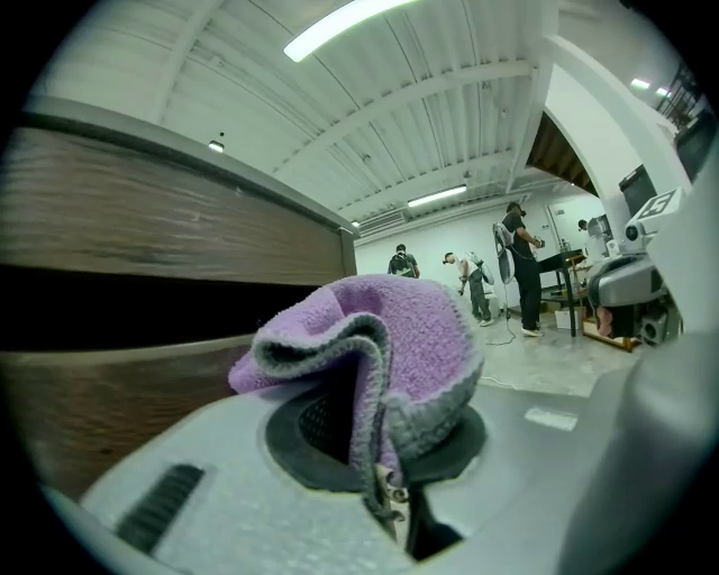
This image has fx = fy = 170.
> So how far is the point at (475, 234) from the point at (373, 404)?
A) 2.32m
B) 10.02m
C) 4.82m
C
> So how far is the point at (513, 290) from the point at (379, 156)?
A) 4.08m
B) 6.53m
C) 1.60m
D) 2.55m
A
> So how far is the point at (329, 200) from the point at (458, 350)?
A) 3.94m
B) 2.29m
A
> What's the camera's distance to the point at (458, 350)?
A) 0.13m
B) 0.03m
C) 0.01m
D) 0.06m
D
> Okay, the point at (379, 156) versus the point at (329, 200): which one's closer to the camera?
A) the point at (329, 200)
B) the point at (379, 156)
B
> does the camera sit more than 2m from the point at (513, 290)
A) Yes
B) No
A
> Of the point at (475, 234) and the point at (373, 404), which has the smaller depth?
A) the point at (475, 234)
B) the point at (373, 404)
B
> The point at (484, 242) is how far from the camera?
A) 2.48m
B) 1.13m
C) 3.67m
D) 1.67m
C
